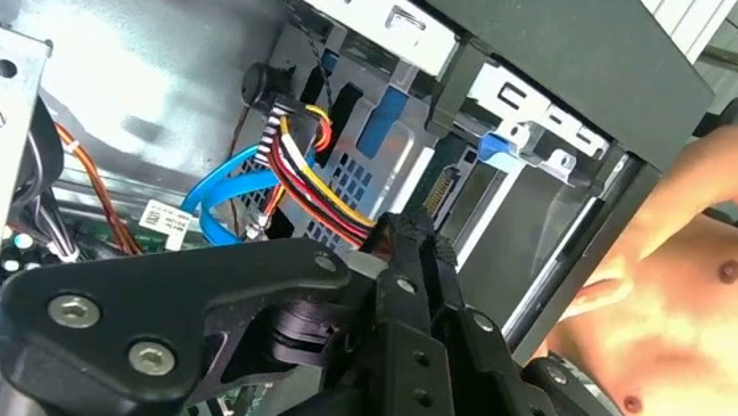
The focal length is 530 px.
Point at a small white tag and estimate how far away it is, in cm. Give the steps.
Position in the image: (159, 218)
Edges: (142, 215), (185, 235)
Size in pixels = √((185 - 142)² + (235 - 215)²) = 47 px
Actual size ≈ 2.2 cm
Distance from the camera = focal length · actual size / size in pixels = 530 · 2.2 / 47 = 24.8 cm
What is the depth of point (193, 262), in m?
0.090
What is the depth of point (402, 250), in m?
0.140
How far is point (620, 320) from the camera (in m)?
0.737
